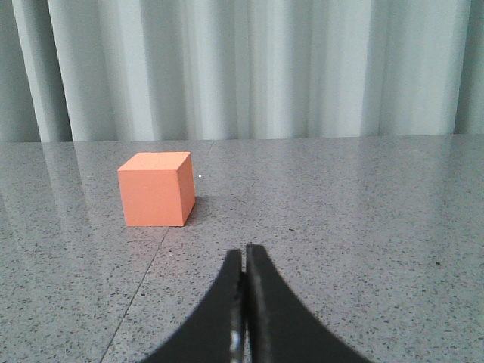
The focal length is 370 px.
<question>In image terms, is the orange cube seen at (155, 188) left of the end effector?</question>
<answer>yes</answer>
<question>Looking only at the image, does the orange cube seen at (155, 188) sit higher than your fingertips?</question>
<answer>yes</answer>
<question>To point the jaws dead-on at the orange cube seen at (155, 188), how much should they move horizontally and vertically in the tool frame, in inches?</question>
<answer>3.5 inches left; 2.9 inches down</answer>
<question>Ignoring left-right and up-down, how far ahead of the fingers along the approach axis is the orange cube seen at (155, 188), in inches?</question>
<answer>9.5 inches</answer>
